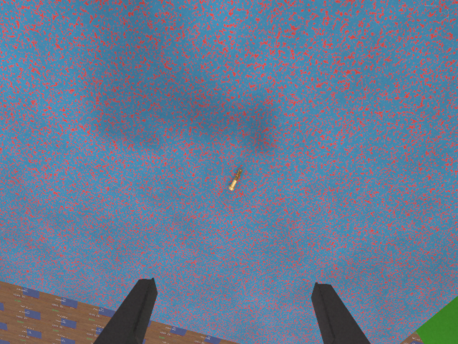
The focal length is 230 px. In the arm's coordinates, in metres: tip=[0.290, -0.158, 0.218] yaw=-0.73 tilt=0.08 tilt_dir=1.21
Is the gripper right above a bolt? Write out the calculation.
Bolt: at (235, 180)
Where the gripper would land: (238, 179)
Offset right in the image ≈ -0.003 m
Offset up in the image ≈ 0.002 m
Image right, in the arm's axes = (cos(yaw), sin(yaw)) = (cos(-0.73), sin(-0.73)) = (0.745, -0.667)
Image up, in the arm's axes = (-sin(yaw), cos(yaw)) = (0.667, 0.745)
Move = offset right * image right + offset up * image up = -0.003 * (0.745, -0.667) + 0.002 * (0.667, 0.745) = (-0.001, 0.003) m
Goal = tip + move = (0.290, -0.158) + (-0.001, 0.003) = (0.289, -0.155) m
Distance to move = sqrt((-0.001)^2 + 0.003^2) = 0.003 m
Lined up (within 0.02 m)? 0.003 < 0.02, so yes
